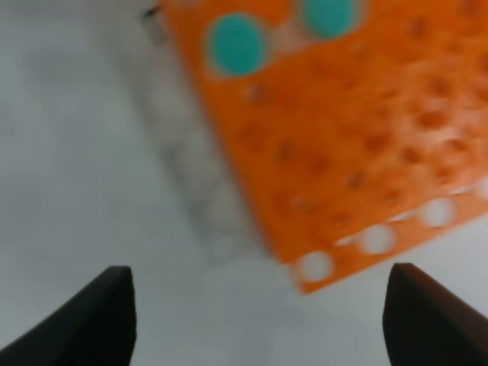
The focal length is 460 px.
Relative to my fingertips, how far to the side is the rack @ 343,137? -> Right: 0.048m
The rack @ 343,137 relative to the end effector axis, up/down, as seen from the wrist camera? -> Up: 0.004m
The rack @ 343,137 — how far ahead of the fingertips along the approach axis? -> 0.133m
